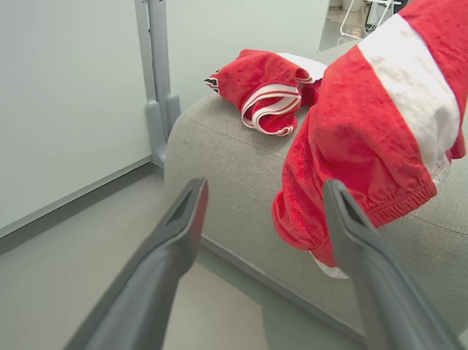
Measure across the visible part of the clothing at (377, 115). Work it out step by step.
Actual span ≈ 11.7 cm
Endpoints: (320, 89), (463, 155)
Apparent span = √((463 − 320)² + (155 − 89)²) = 157 px
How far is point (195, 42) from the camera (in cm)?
79.4
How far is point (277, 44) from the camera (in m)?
1.141
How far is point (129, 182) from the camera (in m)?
0.830
